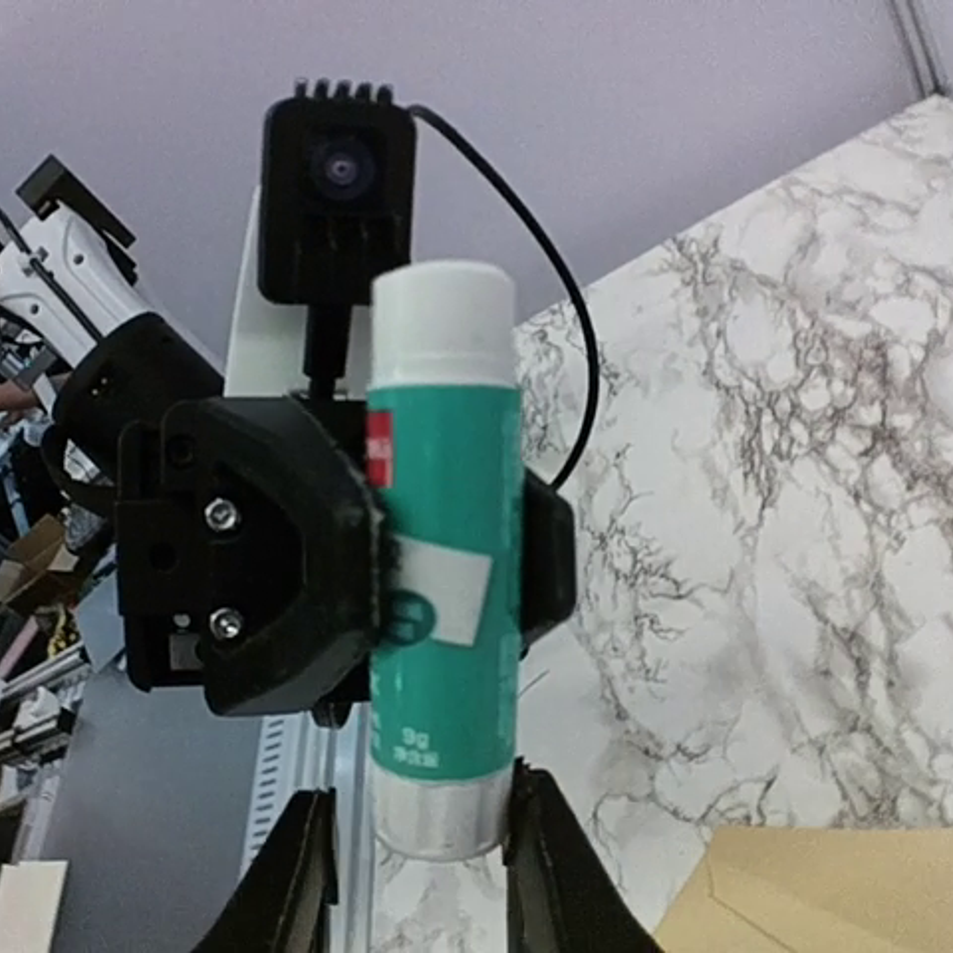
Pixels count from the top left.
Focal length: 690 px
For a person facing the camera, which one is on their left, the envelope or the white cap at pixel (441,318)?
the envelope
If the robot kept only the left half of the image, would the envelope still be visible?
no
